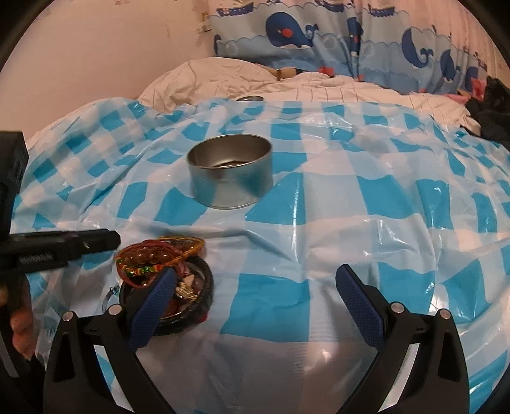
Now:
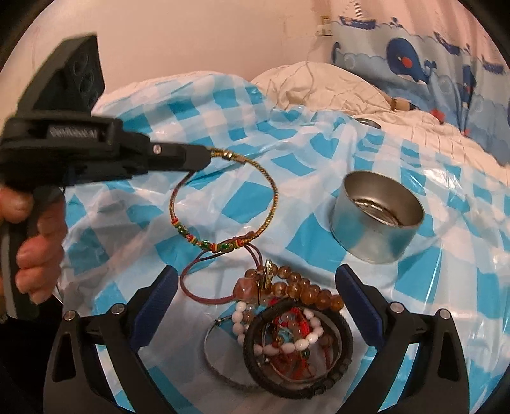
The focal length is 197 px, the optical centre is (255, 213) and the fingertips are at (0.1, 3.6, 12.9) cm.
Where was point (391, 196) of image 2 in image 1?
[247, 149]
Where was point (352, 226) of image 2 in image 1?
[205, 185]
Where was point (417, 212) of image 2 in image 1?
[265, 151]
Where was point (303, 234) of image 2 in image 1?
[166, 205]
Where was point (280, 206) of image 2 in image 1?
[150, 192]
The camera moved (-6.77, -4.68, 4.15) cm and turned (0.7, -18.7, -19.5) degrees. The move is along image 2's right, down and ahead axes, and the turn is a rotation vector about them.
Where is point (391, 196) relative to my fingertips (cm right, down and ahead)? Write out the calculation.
In image 1: (247, 149)
Lens distortion: too large to triangulate
Depth ≈ 19.5 cm
Right of the camera ≈ 16.3 cm
Down from the camera ≈ -2.1 cm
Offset = (right, down, depth) − fingertips = (16.3, -2.1, 19.5) − (0.1, 3.6, 12.9) = (16.2, -5.7, 6.6) cm
Between the fingers? no
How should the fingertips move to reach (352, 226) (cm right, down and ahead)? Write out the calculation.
In image 1: (205, 185)
Lens distortion: too large to triangulate
Depth ≈ 16.6 cm
Right of the camera ≈ 8.9 cm
Down from the camera ≈ 1.2 cm
Offset = (right, down, depth) − fingertips = (8.9, 1.2, 16.6) − (0.1, 3.6, 12.9) = (8.8, -2.4, 3.7) cm
Between the fingers? no
